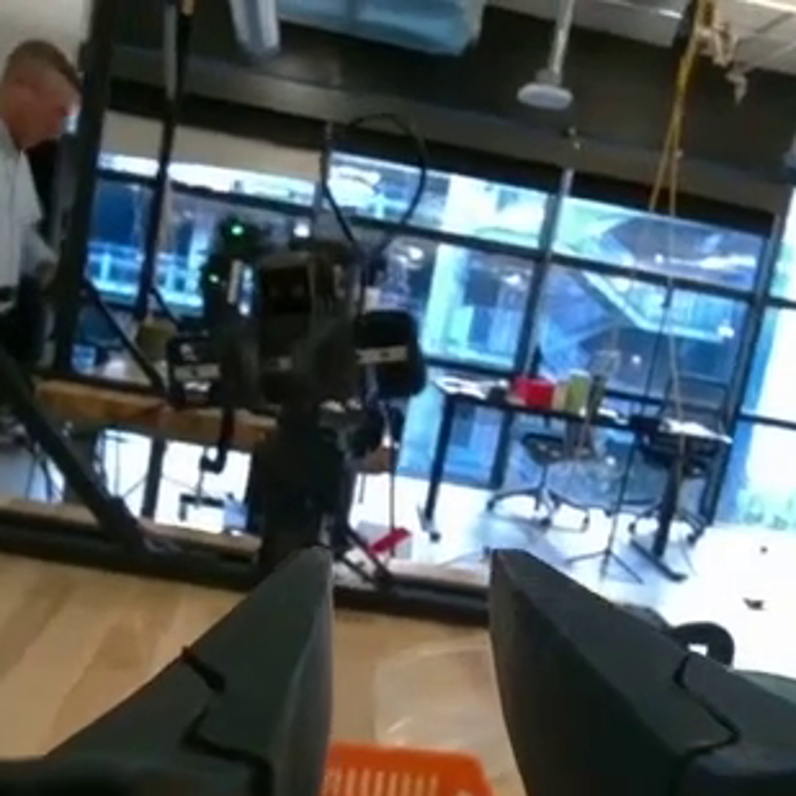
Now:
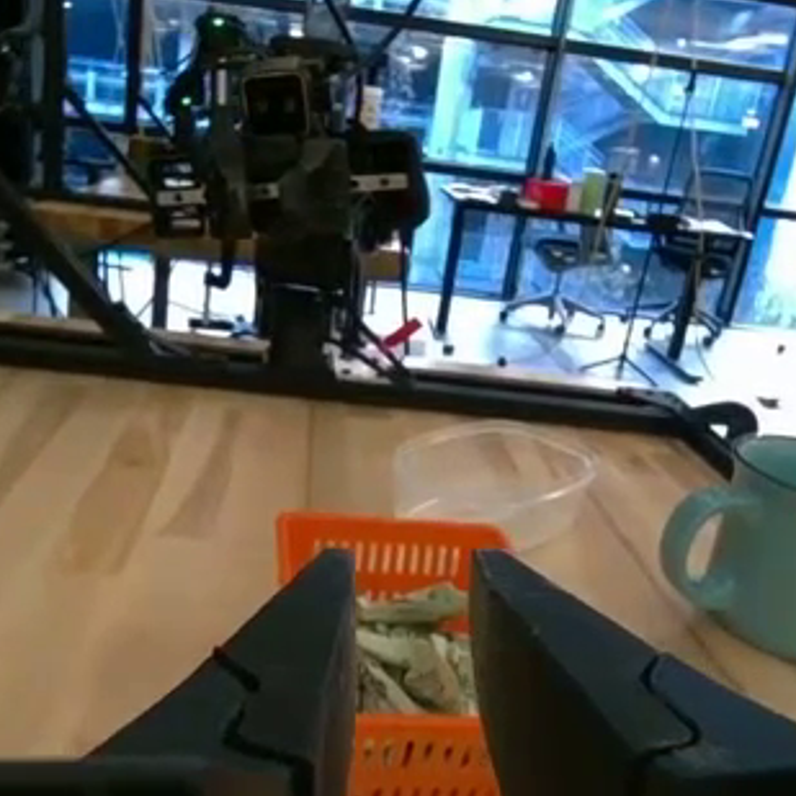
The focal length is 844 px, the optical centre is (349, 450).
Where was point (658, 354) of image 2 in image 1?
[642, 549]
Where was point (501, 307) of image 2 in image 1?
[488, 497]
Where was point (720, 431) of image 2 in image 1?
[698, 651]
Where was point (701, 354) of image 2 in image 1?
[686, 551]
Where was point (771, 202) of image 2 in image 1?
[747, 408]
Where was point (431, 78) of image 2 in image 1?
[426, 277]
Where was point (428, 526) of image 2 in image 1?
[408, 755]
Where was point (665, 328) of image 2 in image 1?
[650, 524]
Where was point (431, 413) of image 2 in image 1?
[414, 620]
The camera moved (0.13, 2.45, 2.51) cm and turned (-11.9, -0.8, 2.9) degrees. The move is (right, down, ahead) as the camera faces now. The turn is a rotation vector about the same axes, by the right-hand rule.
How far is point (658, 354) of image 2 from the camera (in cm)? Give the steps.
Match in image 1: (642, 549)
Lens distortion: small
With the camera's turn undone = (642, 549) rotated by (11.9, 0.8, -2.9) degrees = (655, 358)
Disparity in y = 358 - 354 = 4 px, too small to triangulate
Depth by eye ≈ 443.8 cm
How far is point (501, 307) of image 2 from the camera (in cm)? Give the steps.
Match in image 1: (488, 497)
Lens distortion: small
With the camera's turn undone = (488, 497) rotated by (11.9, 0.8, -2.9) degrees = (500, 313)
Disparity in y = 313 - 307 = 6 px, too small to triangulate
Depth by eye ≈ 452.9 cm
